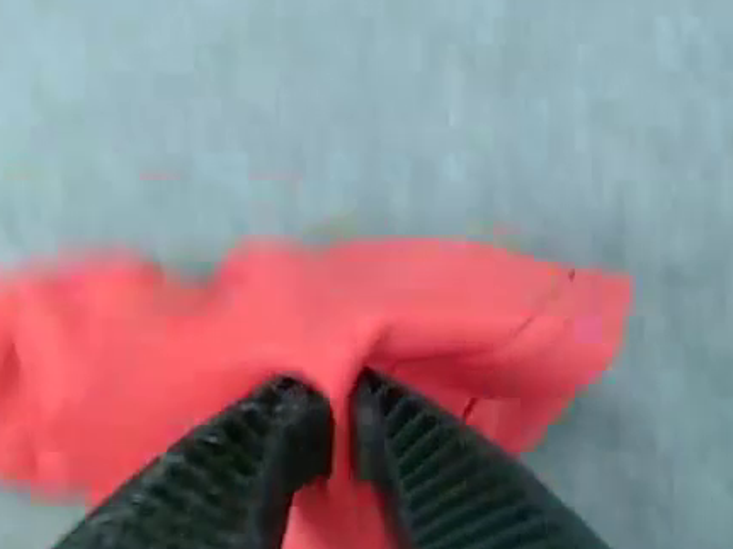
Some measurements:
Input: Can you tell if the spot at pixel x=170, y=548 is more than 10 cm away from the camera? Answer yes or no.
Output: no
Input: Depth of the spot at pixel x=46, y=192 from the viewer?
Output: ~33.8 cm
Input: How far away from the viewer does the spot at pixel x=599, y=60 sit?
Output: ~36.4 cm
Input: If you stretched a string from the spot at pixel x=170, y=548 straight to the spot at pixel x=407, y=160, how long would it be?
Output: ~27.9 cm
Input: If I'm looking through this camera, how far away is the spot at pixel x=439, y=21?
Output: ~36.3 cm
Input: Could you estimate how far the spot at pixel x=210, y=131 is from the camera?
Output: ~34.8 cm
Input: In the actual world, the spot at pixel x=599, y=60 is how far from the spot at pixel x=46, y=192?
Output: ~26.0 cm
